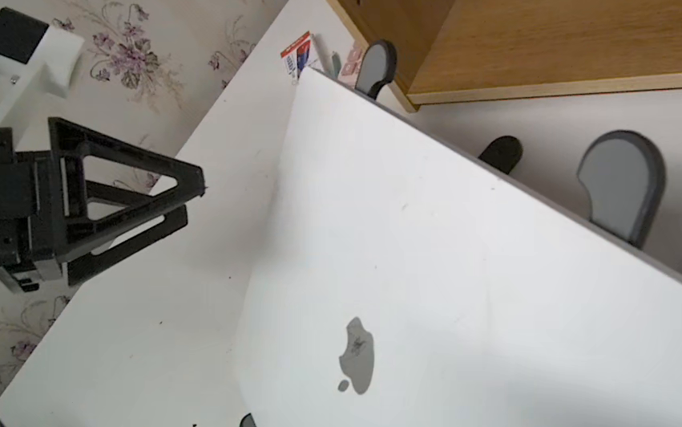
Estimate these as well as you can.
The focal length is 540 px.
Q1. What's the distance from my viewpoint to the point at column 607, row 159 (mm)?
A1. 169 millimeters.

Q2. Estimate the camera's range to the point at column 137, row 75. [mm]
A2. 781 millimeters.

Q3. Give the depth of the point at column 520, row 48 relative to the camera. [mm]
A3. 402 millimeters.

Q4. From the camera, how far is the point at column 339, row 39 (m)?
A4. 0.658 meters.

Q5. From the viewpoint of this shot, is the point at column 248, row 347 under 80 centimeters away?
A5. Yep.

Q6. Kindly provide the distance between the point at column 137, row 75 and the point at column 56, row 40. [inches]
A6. 18.4 inches.

